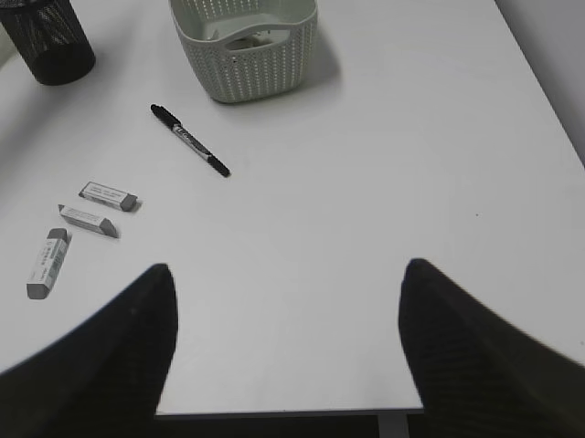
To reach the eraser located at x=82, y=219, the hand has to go left.
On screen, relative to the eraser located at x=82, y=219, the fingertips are lower.
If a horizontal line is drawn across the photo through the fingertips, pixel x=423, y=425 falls below it.
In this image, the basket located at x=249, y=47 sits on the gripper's left.
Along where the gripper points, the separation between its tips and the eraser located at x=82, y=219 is 27.2 cm.
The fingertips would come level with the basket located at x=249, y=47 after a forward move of 41.2 cm.
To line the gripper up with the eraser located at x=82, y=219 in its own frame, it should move 18.3 cm left and 11.1 cm down.
